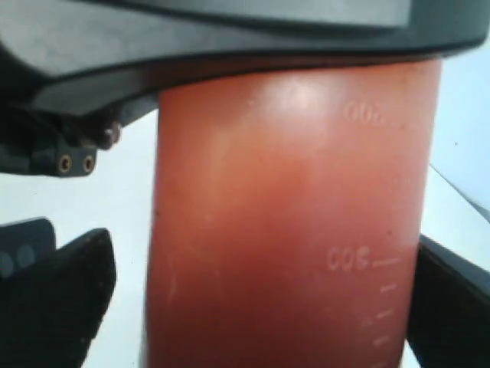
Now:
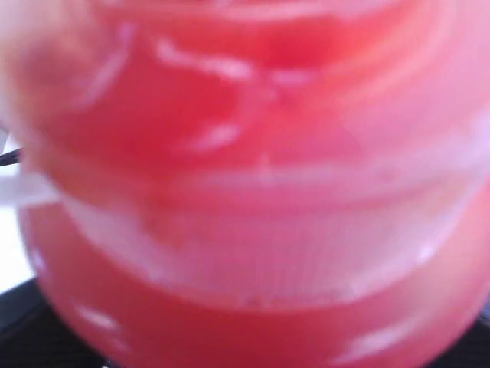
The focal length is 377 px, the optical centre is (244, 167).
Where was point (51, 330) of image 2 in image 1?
on the gripper
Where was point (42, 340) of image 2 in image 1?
on the gripper
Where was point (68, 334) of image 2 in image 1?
on the gripper
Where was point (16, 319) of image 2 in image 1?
on the gripper
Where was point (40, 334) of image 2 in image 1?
on the gripper
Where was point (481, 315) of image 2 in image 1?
on the gripper
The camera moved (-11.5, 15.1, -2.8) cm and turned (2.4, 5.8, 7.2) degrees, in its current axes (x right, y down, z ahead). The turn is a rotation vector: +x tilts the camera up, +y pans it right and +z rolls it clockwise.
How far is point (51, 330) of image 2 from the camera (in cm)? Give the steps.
Same point in image 1: it moves with the camera, so can't triangulate
Depth ≈ 6.1 cm
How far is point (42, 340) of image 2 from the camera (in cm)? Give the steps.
Same point in image 1: it moves with the camera, so can't triangulate
Depth ≈ 5.7 cm
